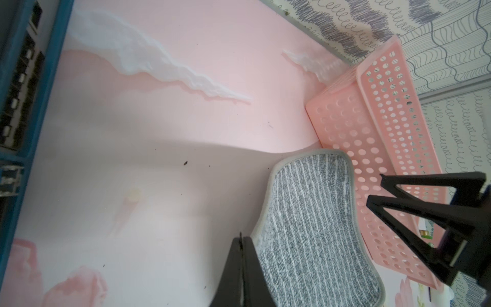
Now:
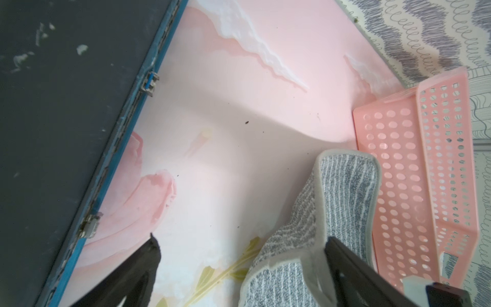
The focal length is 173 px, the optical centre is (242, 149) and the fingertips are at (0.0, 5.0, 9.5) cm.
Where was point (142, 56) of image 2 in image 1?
out of view
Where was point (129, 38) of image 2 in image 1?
out of view
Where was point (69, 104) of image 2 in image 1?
out of view
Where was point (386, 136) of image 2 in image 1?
[342, 126]
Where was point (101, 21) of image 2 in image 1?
out of view
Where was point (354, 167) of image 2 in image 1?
[327, 165]
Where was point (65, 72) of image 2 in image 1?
out of view
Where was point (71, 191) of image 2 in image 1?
out of view
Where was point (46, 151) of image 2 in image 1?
out of view
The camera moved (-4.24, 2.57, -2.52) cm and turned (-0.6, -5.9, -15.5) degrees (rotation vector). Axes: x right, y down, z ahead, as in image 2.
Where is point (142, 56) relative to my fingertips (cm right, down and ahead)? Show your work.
Match in image 1: out of view, so can't triangulate
Depth ≈ 10.7 cm
Right of the camera ≈ -6.2 cm
Down from the camera ≈ -5.4 cm
Offset = (right, down, depth) - fingertips = (-6.2, -5.4, 10.7) - (0.0, 5.0, 9.5) = (-6.2, -10.4, 1.2) cm
Would the fingertips close on that exact spot? no
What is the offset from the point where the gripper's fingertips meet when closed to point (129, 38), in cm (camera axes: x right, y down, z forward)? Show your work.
Match in image 1: out of view, so can't triangulate
Depth ≈ 10.4 cm
Right of the camera ≈ -6.8 cm
Down from the camera ≈ -6.3 cm
Offset = (right, down, depth) - fingertips = (-6.8, -6.3, 10.4) - (0.0, 5.0, 9.5) = (-6.8, -11.3, 0.9) cm
Would the fingertips close on that exact spot? no
